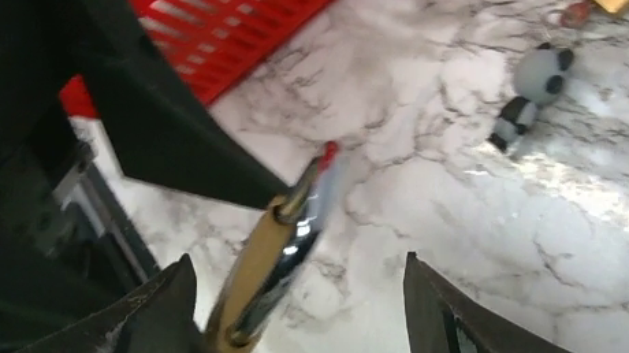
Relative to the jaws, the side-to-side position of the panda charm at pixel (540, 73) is 11.4 centimetres right.
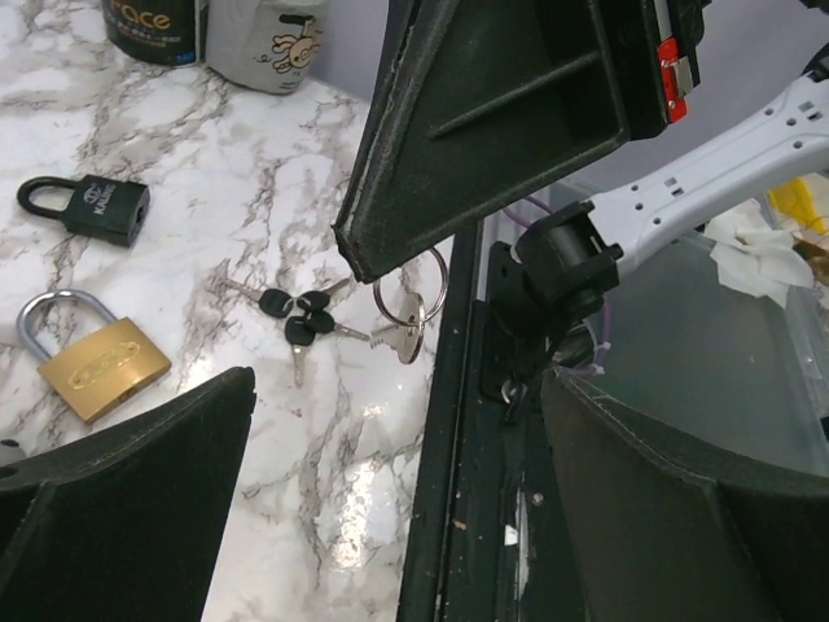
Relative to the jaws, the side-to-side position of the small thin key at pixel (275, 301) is 11.8 centimetres left.
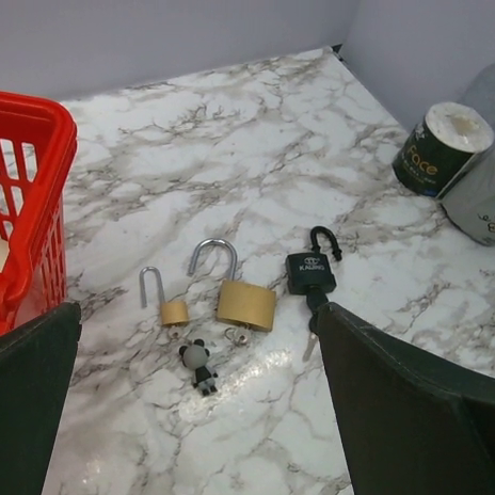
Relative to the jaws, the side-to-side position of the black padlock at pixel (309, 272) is 12.1 centimetres right.
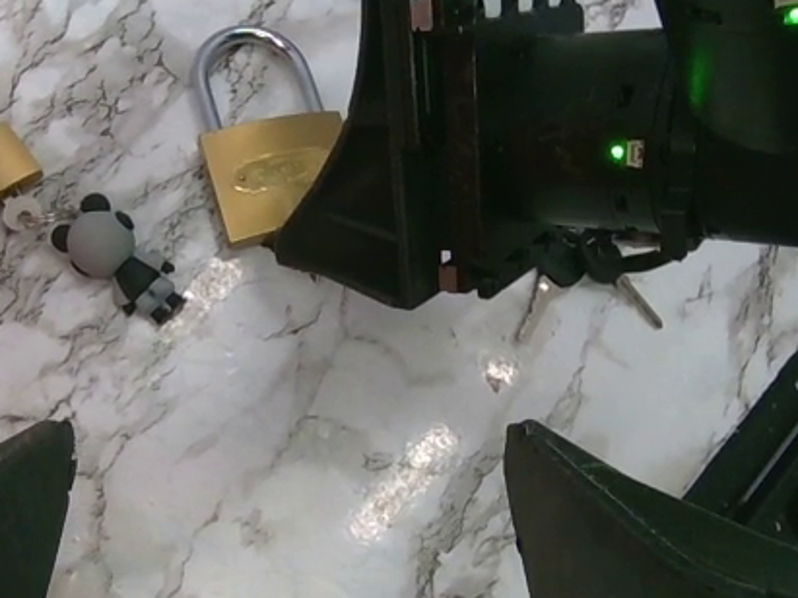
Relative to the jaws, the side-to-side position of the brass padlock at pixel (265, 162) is 1.7 centimetres left.
